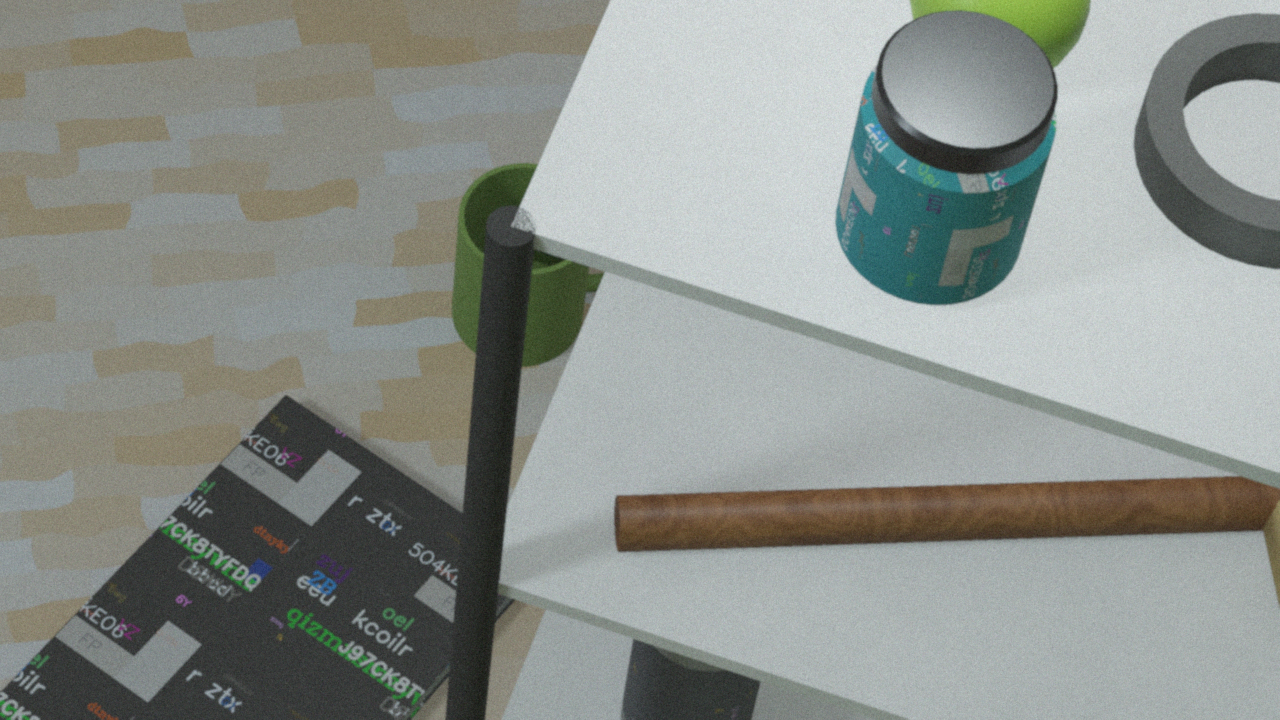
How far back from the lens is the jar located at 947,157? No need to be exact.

It's about 4 feet away.

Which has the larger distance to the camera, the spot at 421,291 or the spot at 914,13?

It's the spot at 421,291.

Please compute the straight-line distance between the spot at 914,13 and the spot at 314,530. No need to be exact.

The distance is about 2 feet.

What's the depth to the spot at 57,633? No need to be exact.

That's 6 feet.

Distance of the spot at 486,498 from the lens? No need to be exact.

Somewhere near 5 feet.

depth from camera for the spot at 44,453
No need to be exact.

Around 6 feet.

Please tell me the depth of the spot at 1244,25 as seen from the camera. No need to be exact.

Roughly 4 feet.

